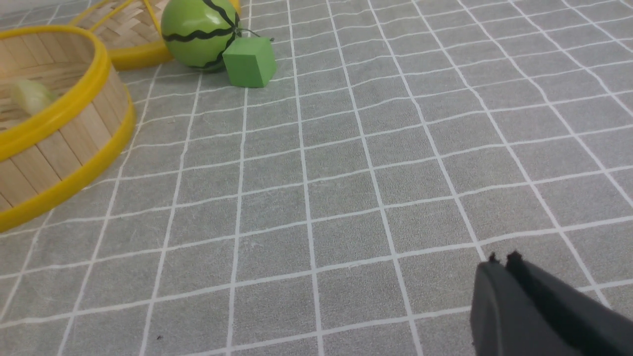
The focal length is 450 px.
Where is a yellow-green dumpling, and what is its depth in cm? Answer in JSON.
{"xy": [31, 97], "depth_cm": 39.4}
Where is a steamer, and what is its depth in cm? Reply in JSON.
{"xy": [60, 149], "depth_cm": 34.2}
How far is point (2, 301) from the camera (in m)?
0.291
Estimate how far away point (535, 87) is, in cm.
38.7
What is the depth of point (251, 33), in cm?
53.0
